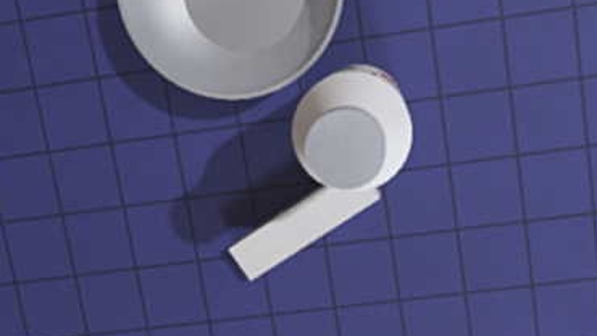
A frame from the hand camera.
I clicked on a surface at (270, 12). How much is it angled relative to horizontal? 0°
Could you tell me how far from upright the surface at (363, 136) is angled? 90°
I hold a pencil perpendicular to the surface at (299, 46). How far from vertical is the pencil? 44°
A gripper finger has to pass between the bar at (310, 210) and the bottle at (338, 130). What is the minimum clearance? 5 millimeters
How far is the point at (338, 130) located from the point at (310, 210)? 136 millimeters
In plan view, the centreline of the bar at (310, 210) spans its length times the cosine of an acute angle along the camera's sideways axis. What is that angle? 35°
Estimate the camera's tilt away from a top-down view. 15°
